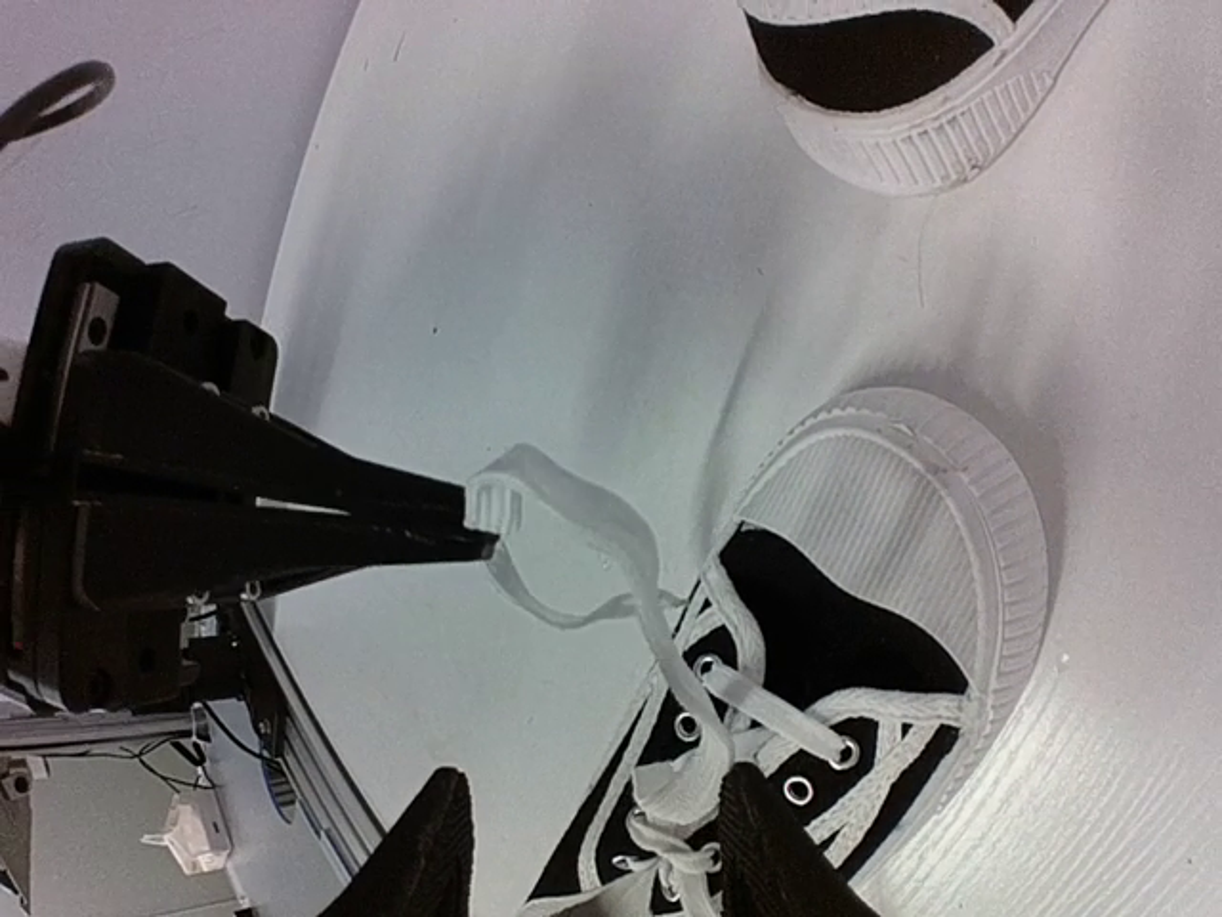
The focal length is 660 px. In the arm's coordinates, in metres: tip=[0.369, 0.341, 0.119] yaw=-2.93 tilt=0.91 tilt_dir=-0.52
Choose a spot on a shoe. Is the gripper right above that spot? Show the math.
Shoe: pixel (850, 648)
Going straight down, the gripper lands at: (818, 689)
Offset right in the image ≈ 0.007 m
Offset up in the image ≈ 0.011 m
Image right, in the arm's axes = (cos(yaw), sin(yaw)) = (cos(-2.93), sin(-2.93)) = (-0.978, -0.210)
Image up, in the arm's axes = (-sin(yaw), cos(yaw)) = (0.210, -0.978)
Move = offset right × image right + offset up × image up = 0.007 × (-0.978, -0.210) + 0.011 × (0.210, -0.978) = (-0.005, -0.012) m
Target = tip + move = (0.369, 0.341) + (-0.005, -0.012) = (0.364, 0.329) m
Length of the move = √((-0.005)² + (-0.012)²) = 0.013 m
Lined up (within 0.02 m)? 0.013 < 0.02, so yes
